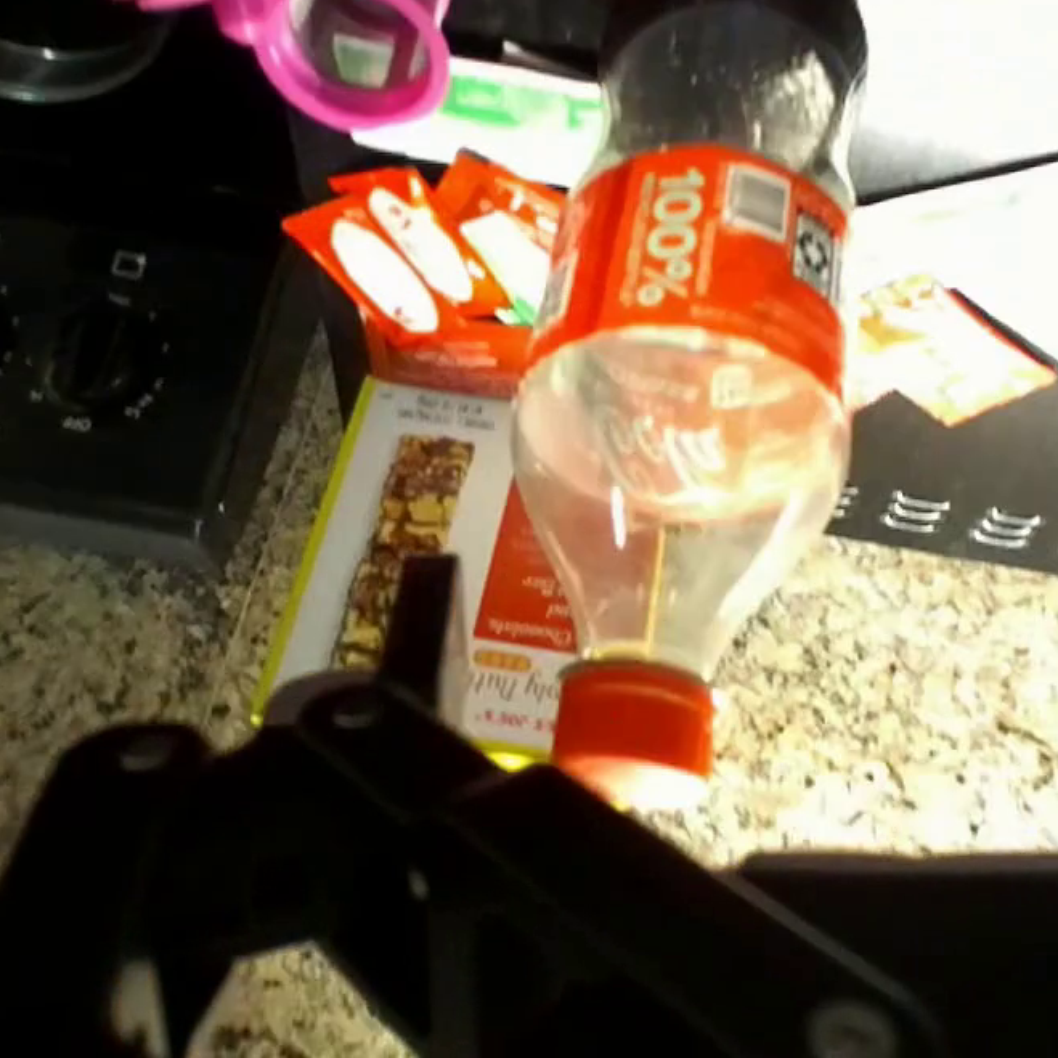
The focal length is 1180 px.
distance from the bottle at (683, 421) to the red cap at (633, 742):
6.1 cm
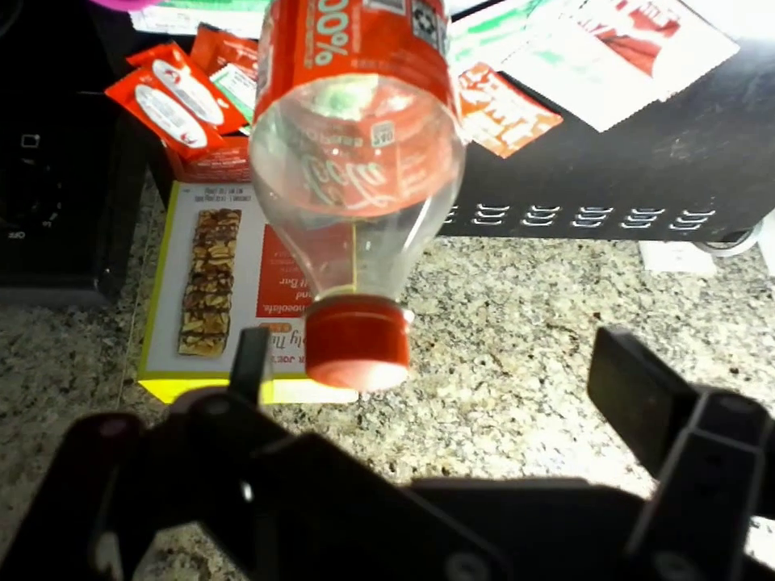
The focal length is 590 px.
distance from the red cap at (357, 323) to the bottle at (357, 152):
5.1 cm
